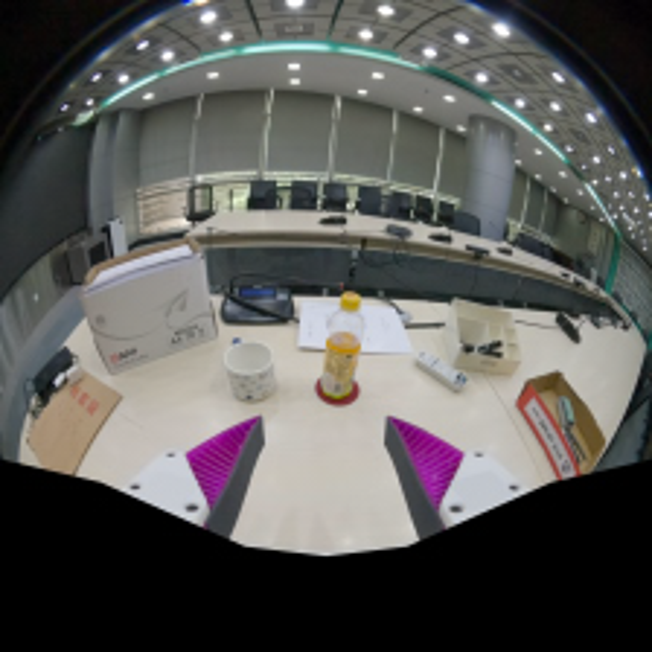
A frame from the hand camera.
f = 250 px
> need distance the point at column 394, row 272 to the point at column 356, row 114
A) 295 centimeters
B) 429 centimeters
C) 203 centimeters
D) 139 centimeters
B
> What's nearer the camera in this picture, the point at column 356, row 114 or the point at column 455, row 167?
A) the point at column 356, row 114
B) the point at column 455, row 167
A
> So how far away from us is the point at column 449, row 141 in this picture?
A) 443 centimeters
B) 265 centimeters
A
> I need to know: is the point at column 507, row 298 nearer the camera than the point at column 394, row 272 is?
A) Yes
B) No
B
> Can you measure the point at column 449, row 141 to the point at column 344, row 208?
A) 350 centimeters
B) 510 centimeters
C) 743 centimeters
A
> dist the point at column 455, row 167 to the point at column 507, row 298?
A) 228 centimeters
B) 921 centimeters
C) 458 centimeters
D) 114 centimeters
C
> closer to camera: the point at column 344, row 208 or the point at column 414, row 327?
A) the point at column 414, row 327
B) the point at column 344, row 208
A
